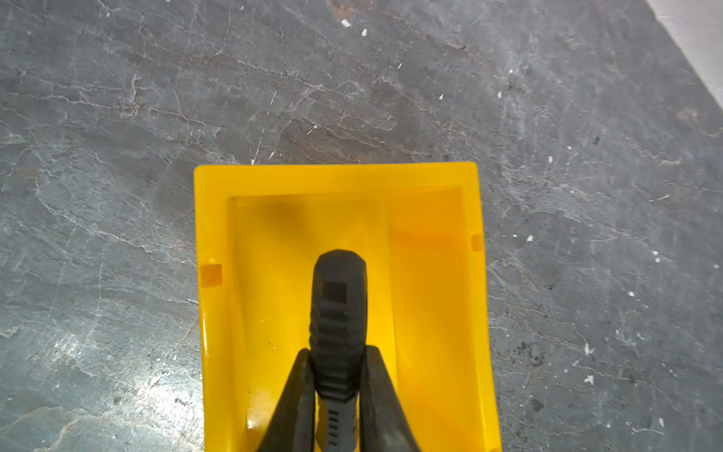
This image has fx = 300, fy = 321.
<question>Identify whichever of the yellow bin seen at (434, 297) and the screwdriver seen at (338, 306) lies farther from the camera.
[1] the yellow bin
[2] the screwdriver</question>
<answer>[1] the yellow bin</answer>
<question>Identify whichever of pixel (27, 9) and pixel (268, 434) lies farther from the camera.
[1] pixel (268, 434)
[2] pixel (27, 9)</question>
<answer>[2] pixel (27, 9)</answer>
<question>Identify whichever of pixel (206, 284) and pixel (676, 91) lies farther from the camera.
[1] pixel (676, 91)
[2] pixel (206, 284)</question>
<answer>[1] pixel (676, 91)</answer>
